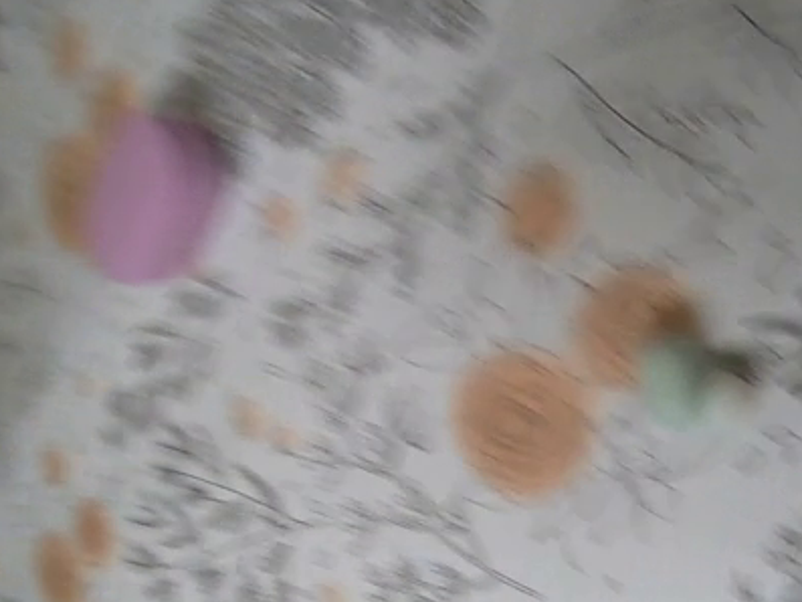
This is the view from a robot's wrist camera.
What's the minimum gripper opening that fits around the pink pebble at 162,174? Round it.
My estimate is 4 centimeters.
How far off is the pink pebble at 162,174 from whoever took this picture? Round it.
It's 24 centimeters away.
